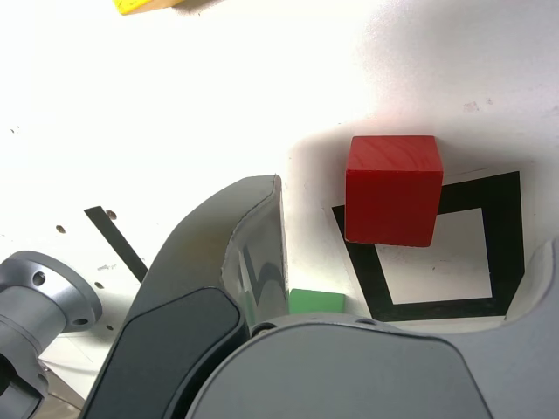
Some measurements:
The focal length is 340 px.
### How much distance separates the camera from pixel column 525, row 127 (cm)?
Pixel column 525, row 127 sits about 15.6 cm away.

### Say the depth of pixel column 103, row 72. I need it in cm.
19.5 cm from the camera.

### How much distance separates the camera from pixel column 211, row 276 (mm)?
Estimated at 77 mm.

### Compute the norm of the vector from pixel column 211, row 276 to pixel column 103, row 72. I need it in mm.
Best guess: 174 mm.

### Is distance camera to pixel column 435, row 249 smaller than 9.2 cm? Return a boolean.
false

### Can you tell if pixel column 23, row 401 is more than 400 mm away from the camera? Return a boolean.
false

